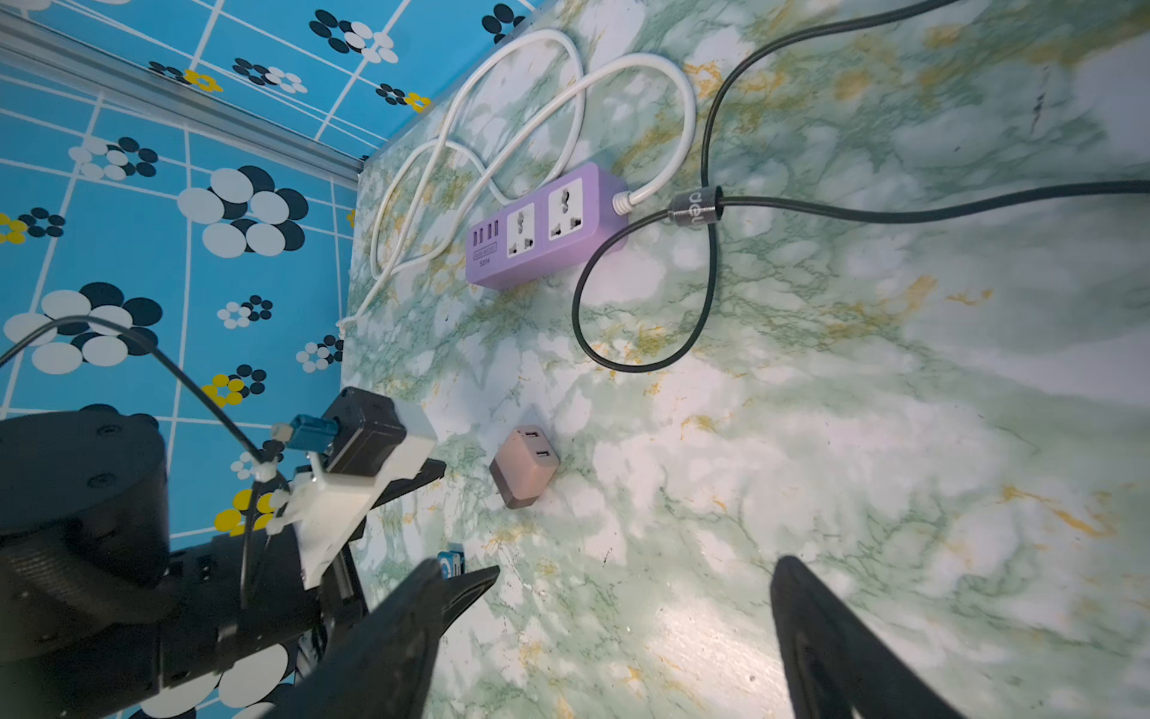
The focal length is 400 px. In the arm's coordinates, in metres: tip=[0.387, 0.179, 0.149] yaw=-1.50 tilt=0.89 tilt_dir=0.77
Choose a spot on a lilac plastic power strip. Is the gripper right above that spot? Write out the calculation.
Lilac plastic power strip: pixel (548, 227)
Going straight down, the gripper lands at: (773, 502)
Gap right in the image ≈ -0.136 m
Gap up in the image ≈ 0.167 m
Image right, in the arm's axes = (cos(yaw), sin(yaw)) = (cos(-1.50), sin(-1.50)) = (0.071, -0.997)
Image up, in the arm's axes = (-sin(yaw), cos(yaw)) = (0.997, 0.071)
Move = gap right * image right + gap up * image up = -0.136 * (0.071, -0.997) + 0.167 * (0.997, 0.071) = (0.157, 0.147) m
Target = tip + move = (0.387, 0.179) + (0.157, 0.147) = (0.544, 0.326) m
Length of the move = sqrt(0.157^2 + 0.147^2) = 0.215 m
Lined up (within 0.02 m)? 0.215 >= 0.02, so no
